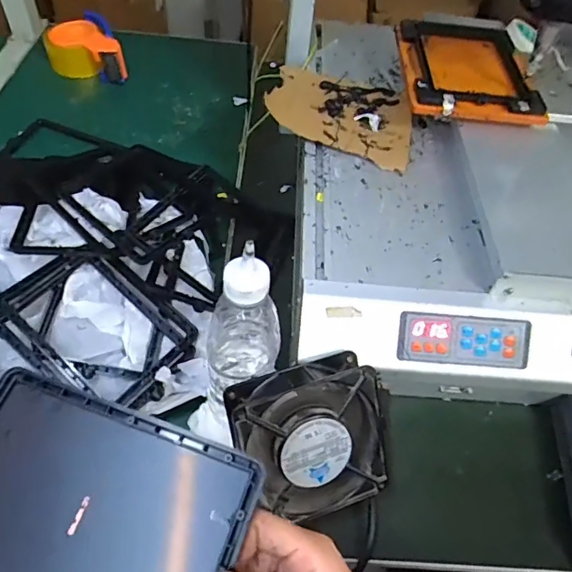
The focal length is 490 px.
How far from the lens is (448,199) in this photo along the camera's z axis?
51.4 centimetres

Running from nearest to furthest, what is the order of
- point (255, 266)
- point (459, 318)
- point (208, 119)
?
point (255, 266) < point (459, 318) < point (208, 119)

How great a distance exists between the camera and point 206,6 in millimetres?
2042

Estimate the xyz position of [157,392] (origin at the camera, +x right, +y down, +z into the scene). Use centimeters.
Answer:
(-12.5, 10.3, 47.3)

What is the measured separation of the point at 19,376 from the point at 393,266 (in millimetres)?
314

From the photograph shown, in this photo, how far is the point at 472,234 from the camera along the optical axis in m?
0.49

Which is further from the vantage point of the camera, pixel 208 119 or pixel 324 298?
pixel 208 119

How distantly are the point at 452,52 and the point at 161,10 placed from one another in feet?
5.83

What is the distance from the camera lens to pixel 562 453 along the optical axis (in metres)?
0.46

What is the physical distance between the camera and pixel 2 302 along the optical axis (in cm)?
47.4

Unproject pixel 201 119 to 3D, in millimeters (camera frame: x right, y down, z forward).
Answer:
(-136, -268, 783)

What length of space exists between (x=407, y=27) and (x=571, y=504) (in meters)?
0.57

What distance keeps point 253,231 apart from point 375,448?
12.90 inches

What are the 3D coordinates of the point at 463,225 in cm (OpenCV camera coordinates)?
(18.0, -6.2, 49.6)

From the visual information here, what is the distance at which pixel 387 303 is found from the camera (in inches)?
16.90

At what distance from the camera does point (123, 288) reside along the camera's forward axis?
515mm

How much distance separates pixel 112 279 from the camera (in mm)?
516

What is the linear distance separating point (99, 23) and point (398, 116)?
57.2cm

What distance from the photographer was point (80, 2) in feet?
5.64

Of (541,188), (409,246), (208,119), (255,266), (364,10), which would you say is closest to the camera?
(255,266)

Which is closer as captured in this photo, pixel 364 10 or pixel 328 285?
pixel 328 285

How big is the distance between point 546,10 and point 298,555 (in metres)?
0.54

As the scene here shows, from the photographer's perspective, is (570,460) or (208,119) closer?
(570,460)
